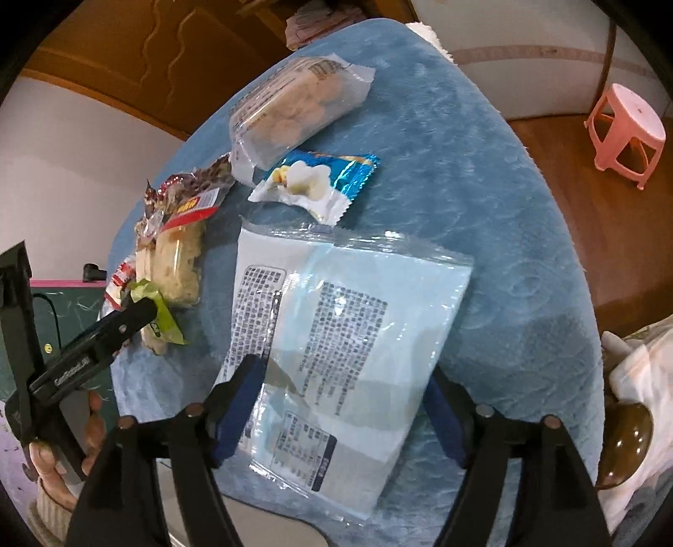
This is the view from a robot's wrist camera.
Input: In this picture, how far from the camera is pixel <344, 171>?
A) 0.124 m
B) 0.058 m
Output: A
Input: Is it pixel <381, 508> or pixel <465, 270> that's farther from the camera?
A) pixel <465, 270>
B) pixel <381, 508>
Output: B
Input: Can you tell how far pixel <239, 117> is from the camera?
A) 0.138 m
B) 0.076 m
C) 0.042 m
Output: A
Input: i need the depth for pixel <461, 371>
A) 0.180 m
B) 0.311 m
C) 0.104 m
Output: C
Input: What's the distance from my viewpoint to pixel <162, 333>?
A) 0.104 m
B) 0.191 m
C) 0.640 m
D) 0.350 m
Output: B
